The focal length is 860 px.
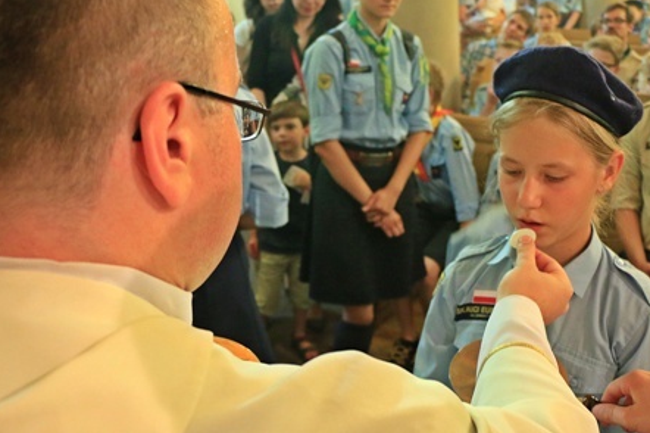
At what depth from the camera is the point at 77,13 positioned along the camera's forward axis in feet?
2.75

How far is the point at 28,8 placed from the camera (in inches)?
32.4

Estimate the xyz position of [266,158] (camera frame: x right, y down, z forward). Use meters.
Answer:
(-0.23, -0.23, 3.37)

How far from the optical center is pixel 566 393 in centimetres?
103

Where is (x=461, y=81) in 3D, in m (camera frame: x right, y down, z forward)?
(1.10, -1.09, 6.97)

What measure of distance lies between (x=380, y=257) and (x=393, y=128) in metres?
0.57

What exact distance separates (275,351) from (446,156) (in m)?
1.33

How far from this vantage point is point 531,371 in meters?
1.04

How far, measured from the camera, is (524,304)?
1.21 meters

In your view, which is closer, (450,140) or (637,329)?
(637,329)

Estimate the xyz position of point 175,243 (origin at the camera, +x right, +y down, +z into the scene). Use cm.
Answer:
(-16, 3, 95)

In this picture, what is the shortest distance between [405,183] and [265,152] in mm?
745

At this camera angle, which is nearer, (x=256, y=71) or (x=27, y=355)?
(x=27, y=355)

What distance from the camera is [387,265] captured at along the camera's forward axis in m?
3.90

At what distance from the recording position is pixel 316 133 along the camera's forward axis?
3713mm

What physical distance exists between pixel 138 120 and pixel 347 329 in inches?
122

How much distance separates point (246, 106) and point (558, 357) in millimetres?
1114

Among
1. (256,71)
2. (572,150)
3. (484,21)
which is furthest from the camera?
(484,21)

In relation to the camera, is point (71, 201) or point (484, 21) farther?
point (484, 21)

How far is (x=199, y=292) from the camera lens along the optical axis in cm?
293

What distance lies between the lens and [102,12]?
852 millimetres

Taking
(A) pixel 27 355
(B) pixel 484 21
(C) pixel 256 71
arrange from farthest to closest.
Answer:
(B) pixel 484 21 → (C) pixel 256 71 → (A) pixel 27 355

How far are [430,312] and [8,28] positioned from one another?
138cm
